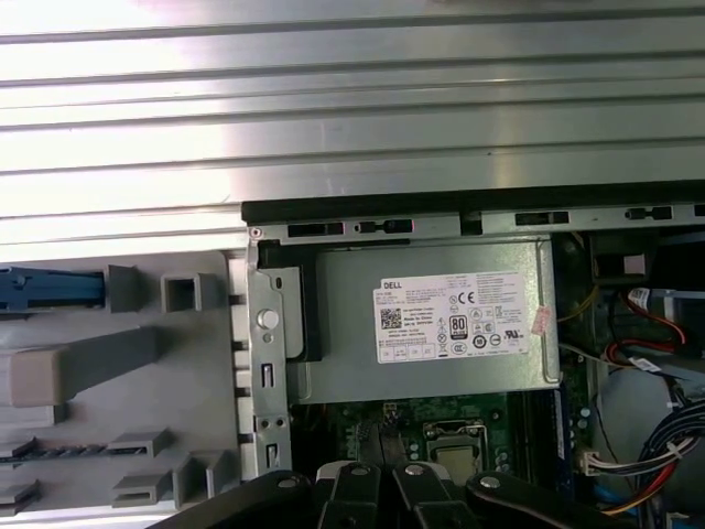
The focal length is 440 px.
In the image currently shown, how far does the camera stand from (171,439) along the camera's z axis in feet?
1.197

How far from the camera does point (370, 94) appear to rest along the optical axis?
1.258ft

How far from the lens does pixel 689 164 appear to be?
38.5 centimetres

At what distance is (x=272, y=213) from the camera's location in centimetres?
20.8

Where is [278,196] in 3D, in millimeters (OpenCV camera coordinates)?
(-65, -63, 379)

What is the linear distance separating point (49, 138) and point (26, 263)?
0.111 metres

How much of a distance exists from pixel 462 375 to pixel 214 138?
0.954 feet

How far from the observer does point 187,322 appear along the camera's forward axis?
369 mm

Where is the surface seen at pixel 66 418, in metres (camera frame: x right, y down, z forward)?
(-0.241, 0.125, 0.363)

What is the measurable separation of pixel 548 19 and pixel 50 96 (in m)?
0.448

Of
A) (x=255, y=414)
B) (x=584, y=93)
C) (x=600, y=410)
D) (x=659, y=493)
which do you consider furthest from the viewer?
(x=584, y=93)

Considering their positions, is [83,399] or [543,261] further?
[83,399]

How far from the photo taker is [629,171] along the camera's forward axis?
1.262 feet

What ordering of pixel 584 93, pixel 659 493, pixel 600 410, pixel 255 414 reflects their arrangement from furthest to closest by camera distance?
pixel 584 93 > pixel 600 410 > pixel 659 493 > pixel 255 414

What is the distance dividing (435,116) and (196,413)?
0.330 m

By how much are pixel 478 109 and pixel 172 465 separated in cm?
40.5

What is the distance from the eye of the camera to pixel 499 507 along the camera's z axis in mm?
94

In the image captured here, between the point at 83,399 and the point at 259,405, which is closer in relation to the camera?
the point at 259,405

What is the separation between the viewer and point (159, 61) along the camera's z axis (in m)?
0.379

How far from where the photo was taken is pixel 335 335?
219 mm

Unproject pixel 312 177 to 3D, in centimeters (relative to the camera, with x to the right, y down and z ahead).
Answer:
(-3.5, -8.0, 38.0)

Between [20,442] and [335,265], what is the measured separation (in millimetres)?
334

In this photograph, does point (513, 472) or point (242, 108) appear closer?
point (513, 472)
